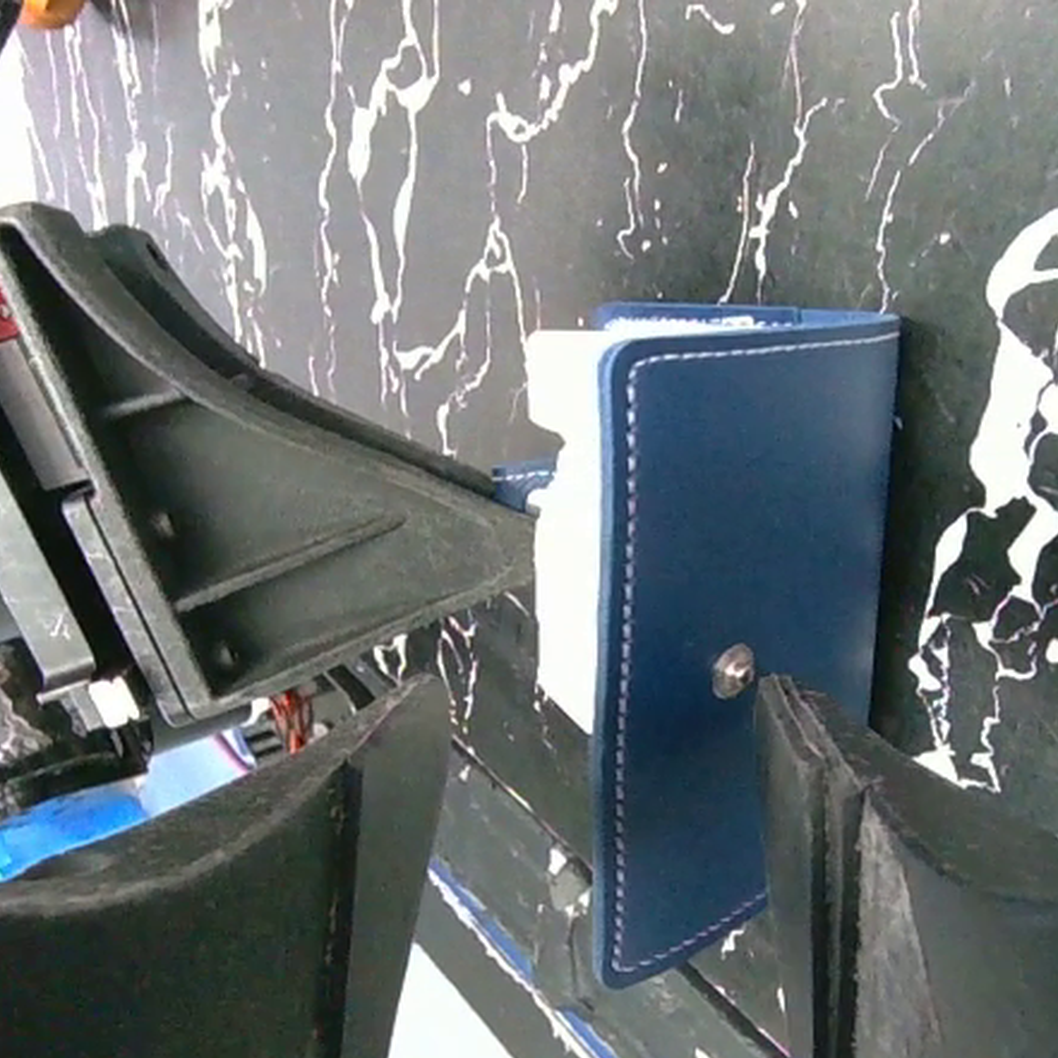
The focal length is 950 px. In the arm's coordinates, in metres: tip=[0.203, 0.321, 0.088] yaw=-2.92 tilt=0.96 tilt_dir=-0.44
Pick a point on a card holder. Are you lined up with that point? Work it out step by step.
Card holder: at (728, 430)
Where the gripper would land if it went straight down: (861, 588)
Gap right in the picture ≈ 0.008 m, after correcting for the viewing angle (in raw pixels, the point is left of the landing spot)
Gap up in the picture ≈ 0.040 m
Picture right, in the arm's axes = (cos(yaw), sin(yaw)) = (cos(-2.92), sin(-2.92)) = (-0.976, -0.220)
Picture up, in the arm's axes = (-sin(yaw), cos(yaw)) = (0.220, -0.976)
Move = gap right × picture right + gap up × picture up = 0.008 × (-0.976, -0.220) + 0.040 × (0.220, -0.976) = (0.001, -0.041) m
Target = tip + move = (0.203, 0.321) + (0.001, -0.041) = (0.204, 0.280) m
Distance to move = √(0.001² + (-0.041)²) = 0.041 m
Lined up (within 0.02 m)? 0.041 ≥ 0.02, so no
